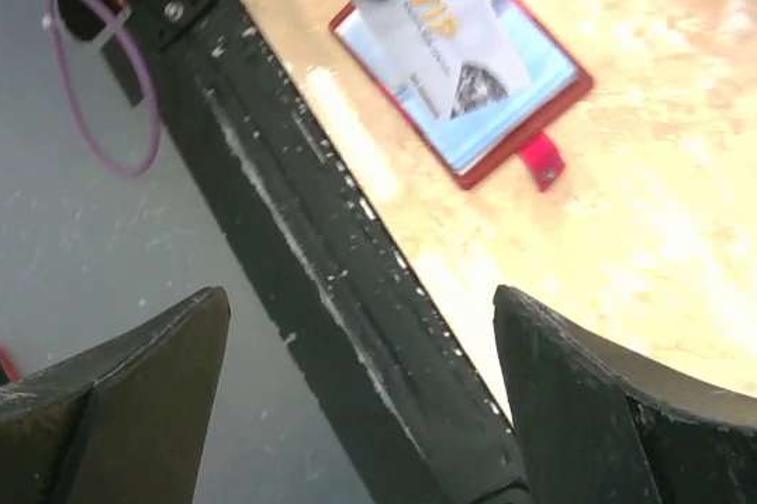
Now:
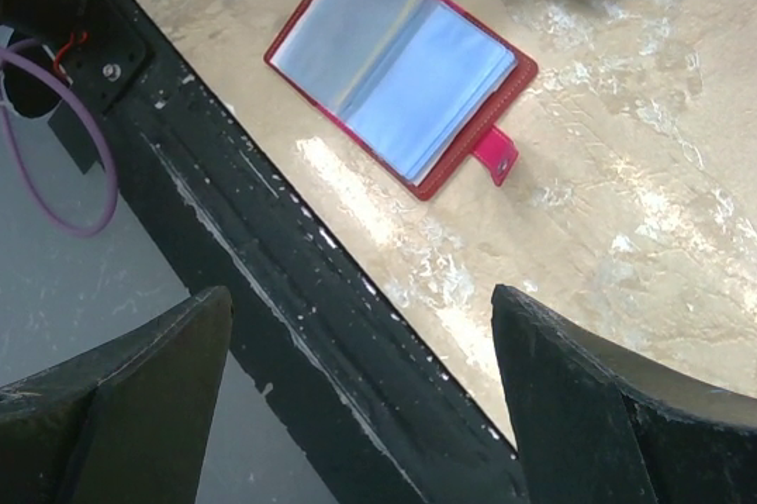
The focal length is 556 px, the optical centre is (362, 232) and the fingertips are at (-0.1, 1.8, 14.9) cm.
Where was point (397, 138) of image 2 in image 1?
[450, 129]
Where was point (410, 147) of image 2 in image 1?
[460, 139]
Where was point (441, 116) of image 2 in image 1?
[494, 115]
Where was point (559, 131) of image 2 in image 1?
[603, 147]
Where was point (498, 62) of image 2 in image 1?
[558, 73]
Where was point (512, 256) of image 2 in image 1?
[539, 254]
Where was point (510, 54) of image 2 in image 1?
[570, 66]
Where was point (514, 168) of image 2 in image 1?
[558, 177]
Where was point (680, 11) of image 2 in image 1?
[739, 55]
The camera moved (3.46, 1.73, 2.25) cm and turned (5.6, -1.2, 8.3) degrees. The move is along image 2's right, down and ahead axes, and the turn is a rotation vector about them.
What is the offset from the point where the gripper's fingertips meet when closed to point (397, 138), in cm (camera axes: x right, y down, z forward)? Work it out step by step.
Same point in image 1: (450, 129)
Lens distortion: small
With the camera's turn undone = (450, 129) rotated by (-5.6, 1.2, -8.3) degrees = (449, 172)
Parallax in x = 449 − 397 = 52 px
Pixels from centre = 449 − 362 = 87 px
Depth = (focal length × move right − pixels from centre × move ahead) ÷ parallax = (556 × 3.46 − 87 × 2.25) ÷ 52 = (1923.76 − 195.75) ÷ 52 = 1728.01 ÷ 52 = 33.2 cm
Right of the camera = (x − centre x) × depth ÷ focal length = (397 − 362) × 33.2 ÷ 556 = 2.1 cm
Down from the camera = (y − centre y) × depth ÷ focal length = (138 − 232) × 33.2 ÷ 556 = -5.6 cm
From the fingertips = (right, down, depth) − fingertips = (2.1, -5.6, 33.2) − (-0.1, 1.8, 14.9) = (2.2, -7.4, 18.3) cm
Would the fingertips close on that exact spot? no
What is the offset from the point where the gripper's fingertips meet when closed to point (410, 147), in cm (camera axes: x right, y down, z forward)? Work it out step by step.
Same point in image 1: (460, 139)
Lens distortion: small
With the camera's turn undone = (460, 139) rotated by (-5.6, 1.2, -8.3) degrees = (460, 180)
Parallax in x = 460 − 410 = 50 px
Pixels from centre = 460 − 362 = 98 px
Depth = (focal length × move right − pixels from centre × move ahead) ÷ parallax = (556 × 3.46 − 98 × 2.25) ÷ 50 = (1923.76 − 220.5) ÷ 50 = 1703.26 ÷ 50 = 34.1 cm
Right of the camera = (x − centre x) × depth ÷ focal length = (410 − 362) × 34.1 ÷ 556 = 2.9 cm
Down from the camera = (y − centre y) × depth ÷ focal length = (147 − 232) × 34.1 ÷ 556 = -5.2 cm
From the fingertips = (right, down, depth) − fingertips = (2.9, -5.2, 34.1) − (-0.1, 1.8, 14.9) = (3.0, -7.0, 19.2) cm
Would the fingertips close on that exact spot? no
